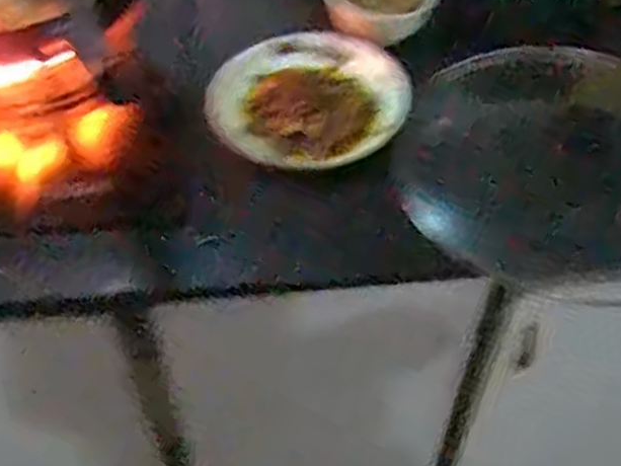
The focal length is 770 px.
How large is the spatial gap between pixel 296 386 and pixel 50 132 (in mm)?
427

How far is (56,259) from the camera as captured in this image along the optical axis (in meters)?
0.90

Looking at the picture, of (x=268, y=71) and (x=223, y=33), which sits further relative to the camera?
(x=223, y=33)

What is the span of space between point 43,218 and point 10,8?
0.763ft

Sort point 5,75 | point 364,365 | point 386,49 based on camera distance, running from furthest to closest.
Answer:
point 364,365
point 386,49
point 5,75

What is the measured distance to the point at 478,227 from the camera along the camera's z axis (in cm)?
80.5

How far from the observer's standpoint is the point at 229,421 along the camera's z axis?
3.241 feet

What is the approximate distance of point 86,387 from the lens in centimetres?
98.6

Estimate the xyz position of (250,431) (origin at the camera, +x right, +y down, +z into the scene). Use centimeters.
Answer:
(-7.8, 25.9, 100.8)

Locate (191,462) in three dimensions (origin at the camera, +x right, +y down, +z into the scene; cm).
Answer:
(-15.5, 30.0, 100.6)

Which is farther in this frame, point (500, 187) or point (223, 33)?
point (223, 33)

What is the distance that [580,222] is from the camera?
0.80m

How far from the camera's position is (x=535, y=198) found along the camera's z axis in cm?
80.2

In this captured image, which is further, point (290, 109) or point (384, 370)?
point (384, 370)

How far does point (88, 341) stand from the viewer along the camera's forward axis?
97.3 centimetres

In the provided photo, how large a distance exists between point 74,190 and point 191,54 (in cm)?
24.1

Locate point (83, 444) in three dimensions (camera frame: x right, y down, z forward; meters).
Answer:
(-0.301, 0.280, 1.016)

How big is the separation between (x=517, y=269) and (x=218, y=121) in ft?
1.12

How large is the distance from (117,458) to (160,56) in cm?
53.7

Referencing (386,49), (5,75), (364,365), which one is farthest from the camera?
(364,365)

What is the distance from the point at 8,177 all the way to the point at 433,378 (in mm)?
569

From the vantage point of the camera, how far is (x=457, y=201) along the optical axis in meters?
0.80

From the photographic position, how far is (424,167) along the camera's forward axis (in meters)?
0.79
